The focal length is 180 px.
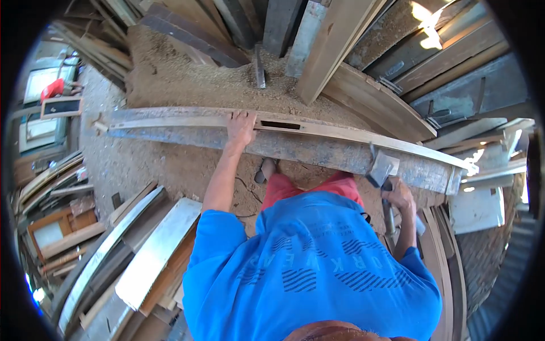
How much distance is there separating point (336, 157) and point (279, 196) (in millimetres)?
273

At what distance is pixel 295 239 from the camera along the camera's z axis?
30.4 centimetres

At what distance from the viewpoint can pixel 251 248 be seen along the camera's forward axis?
319 mm

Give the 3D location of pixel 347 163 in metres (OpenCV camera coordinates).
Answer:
(0.298, -0.040, 0.653)

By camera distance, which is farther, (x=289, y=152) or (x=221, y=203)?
(x=289, y=152)

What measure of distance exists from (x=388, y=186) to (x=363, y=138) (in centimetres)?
17.6

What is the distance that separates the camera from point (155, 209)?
1.40 metres

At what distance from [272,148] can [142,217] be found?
5.016ft

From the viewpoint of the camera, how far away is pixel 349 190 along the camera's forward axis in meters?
0.63

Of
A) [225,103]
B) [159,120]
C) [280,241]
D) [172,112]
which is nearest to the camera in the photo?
[280,241]

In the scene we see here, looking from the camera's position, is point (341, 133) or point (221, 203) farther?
point (341, 133)

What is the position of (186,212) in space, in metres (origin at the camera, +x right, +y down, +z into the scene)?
(-0.725, 0.324, 1.313)

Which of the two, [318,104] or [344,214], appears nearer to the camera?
[344,214]

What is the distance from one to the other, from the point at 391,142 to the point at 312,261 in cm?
48.4

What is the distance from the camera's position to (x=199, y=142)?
711mm

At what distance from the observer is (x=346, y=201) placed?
1.804ft

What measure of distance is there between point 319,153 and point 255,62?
731mm

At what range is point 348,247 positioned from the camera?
27.7cm

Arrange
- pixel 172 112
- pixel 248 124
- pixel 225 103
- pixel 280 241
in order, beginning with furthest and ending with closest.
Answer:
pixel 225 103, pixel 172 112, pixel 248 124, pixel 280 241

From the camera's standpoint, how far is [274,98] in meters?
1.03

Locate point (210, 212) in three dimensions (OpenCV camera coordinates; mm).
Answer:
(-151, 95, 401)

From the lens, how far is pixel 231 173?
48.3 cm

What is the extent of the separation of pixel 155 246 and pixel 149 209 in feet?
1.72
